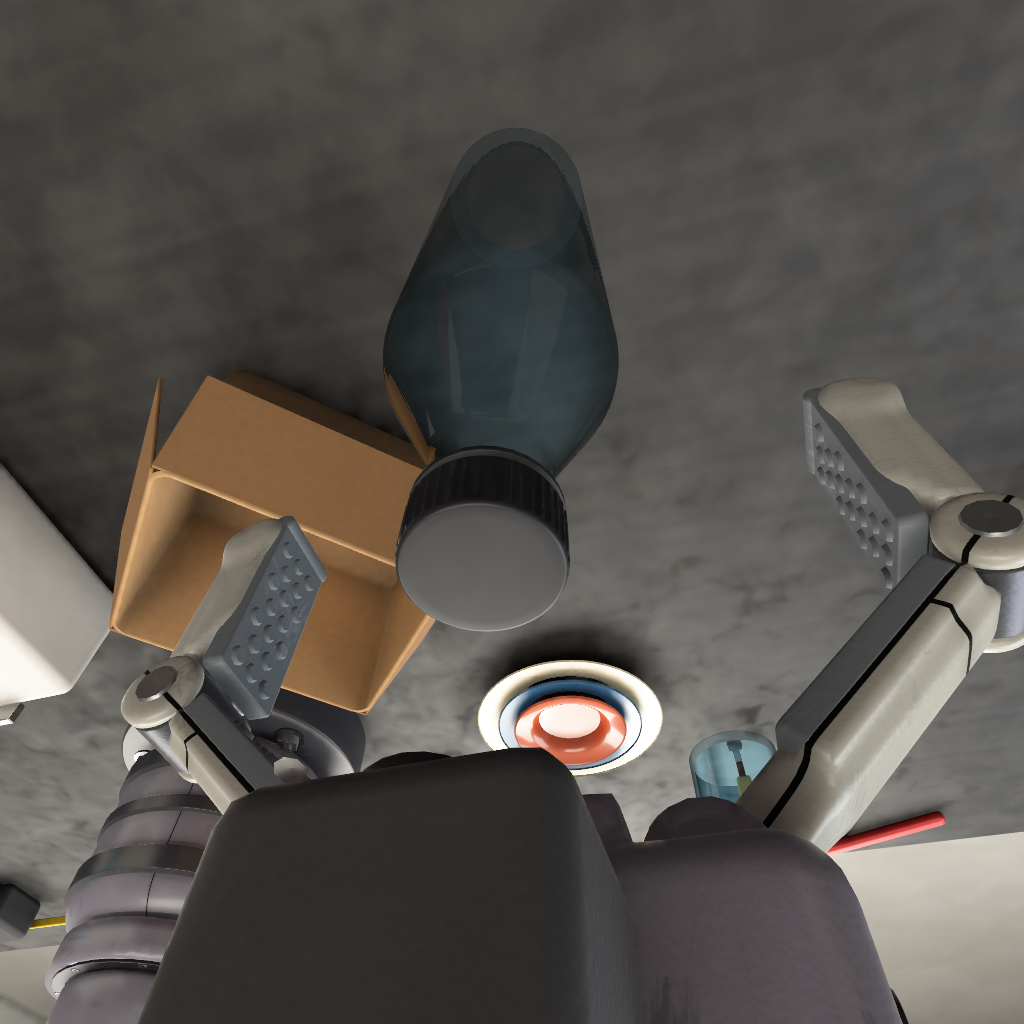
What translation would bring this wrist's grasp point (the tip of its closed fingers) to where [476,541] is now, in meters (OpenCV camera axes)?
(-0.012, 0.010, 0.002)

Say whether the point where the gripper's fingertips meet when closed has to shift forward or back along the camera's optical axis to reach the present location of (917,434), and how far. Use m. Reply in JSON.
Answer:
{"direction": "back", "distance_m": 0.031}

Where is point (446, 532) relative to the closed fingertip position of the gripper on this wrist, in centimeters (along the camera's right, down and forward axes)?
(-1.7, 0.8, 0.1)

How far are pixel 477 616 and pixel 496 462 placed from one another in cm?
3.2

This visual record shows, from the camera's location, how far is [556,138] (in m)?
0.359

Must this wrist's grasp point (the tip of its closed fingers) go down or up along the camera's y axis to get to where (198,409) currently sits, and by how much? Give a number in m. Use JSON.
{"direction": "up", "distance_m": 0.049}

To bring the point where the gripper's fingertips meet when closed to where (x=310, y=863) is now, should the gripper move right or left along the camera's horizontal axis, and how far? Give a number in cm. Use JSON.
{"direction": "left", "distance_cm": 1.6}

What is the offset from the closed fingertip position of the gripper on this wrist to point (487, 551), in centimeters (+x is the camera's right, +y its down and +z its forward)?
(-1.0, 1.2, 0.4)

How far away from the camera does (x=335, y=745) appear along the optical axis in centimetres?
59.6

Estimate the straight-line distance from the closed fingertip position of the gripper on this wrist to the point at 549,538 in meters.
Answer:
0.010

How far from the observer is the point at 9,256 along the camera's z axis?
40.3cm

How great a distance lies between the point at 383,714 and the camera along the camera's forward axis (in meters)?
0.641

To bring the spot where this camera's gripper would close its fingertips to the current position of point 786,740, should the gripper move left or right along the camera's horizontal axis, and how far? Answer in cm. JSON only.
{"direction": "right", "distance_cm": 2.2}

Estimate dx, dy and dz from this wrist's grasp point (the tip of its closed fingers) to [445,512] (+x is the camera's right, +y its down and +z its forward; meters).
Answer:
(-0.017, 0.005, -0.001)

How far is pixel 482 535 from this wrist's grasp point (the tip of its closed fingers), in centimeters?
1.4

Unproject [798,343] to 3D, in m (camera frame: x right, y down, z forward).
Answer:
(0.171, -0.100, 0.421)

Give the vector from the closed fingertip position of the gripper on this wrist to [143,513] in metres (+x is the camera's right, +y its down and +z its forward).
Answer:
(-0.193, 0.005, 0.230)

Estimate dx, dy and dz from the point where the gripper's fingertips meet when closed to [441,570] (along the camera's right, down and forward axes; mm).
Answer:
(-19, 16, 7)

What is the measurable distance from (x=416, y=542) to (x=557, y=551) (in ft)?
0.087

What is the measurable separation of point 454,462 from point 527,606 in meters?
0.032
